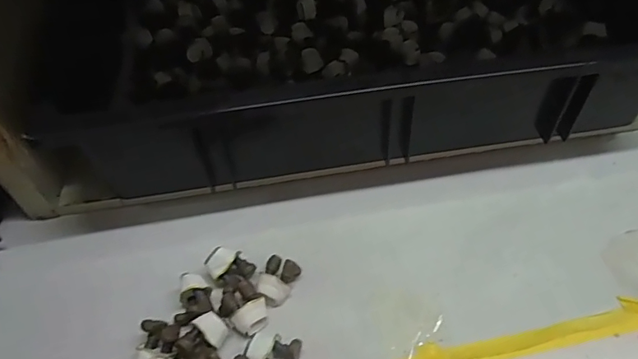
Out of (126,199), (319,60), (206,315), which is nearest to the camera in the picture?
(206,315)

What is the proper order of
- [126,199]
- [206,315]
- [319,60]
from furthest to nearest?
[319,60]
[126,199]
[206,315]

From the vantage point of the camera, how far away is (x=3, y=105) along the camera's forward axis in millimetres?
305

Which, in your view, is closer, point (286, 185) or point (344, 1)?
point (286, 185)

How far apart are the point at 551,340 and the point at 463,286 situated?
60 millimetres

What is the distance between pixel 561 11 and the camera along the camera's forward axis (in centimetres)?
41.8

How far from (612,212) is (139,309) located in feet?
1.121

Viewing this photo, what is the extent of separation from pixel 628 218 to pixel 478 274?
128 millimetres

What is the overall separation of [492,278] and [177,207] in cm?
23.4

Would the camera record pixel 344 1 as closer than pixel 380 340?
No

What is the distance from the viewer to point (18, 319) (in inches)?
12.92

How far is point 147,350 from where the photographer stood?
0.976 ft

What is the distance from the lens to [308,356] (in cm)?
30.4

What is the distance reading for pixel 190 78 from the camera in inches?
16.45

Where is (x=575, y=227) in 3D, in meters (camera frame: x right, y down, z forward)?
(0.187, 0.035, 0.342)

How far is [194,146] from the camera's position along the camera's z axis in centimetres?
33.1

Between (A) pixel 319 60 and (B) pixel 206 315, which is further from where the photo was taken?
(A) pixel 319 60

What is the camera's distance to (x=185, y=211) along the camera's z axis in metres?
0.376

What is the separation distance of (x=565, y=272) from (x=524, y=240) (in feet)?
0.109

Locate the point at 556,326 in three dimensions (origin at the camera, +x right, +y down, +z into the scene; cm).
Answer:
(15.0, 9.2, 30.1)

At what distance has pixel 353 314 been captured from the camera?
31.6 centimetres

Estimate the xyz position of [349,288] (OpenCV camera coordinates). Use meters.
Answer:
(0.021, 0.072, 0.326)

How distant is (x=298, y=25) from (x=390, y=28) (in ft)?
0.282
